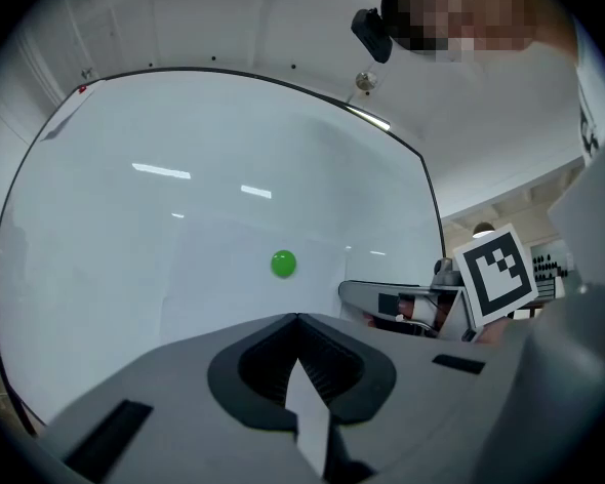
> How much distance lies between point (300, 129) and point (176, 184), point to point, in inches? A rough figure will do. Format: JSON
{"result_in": 9}
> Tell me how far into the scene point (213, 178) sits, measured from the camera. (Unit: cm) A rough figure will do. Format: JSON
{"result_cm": 17}
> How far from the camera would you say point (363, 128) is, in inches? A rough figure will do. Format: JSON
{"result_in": 12}
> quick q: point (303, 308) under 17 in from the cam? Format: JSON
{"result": true}
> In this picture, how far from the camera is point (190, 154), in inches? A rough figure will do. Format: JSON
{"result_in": 6}
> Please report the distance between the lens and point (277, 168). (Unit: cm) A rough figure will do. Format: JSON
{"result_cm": 21}
